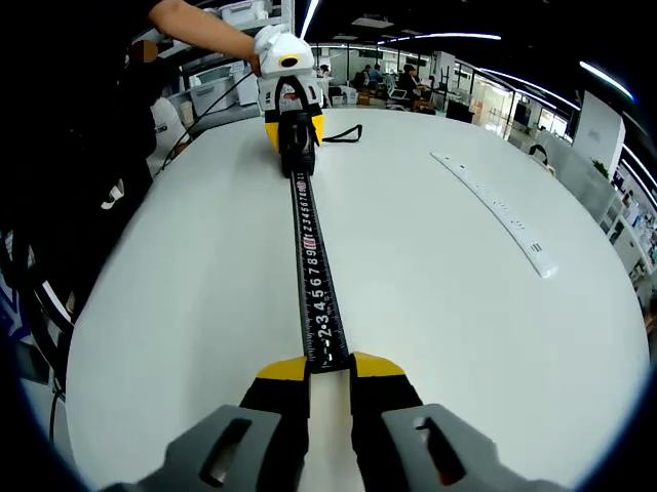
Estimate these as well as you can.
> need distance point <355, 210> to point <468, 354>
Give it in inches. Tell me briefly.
About 6.8 inches.
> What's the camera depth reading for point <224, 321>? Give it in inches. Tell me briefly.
Roughly 5.6 inches from the viewpoint.
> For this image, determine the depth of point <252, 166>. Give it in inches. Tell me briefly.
12.2 inches.
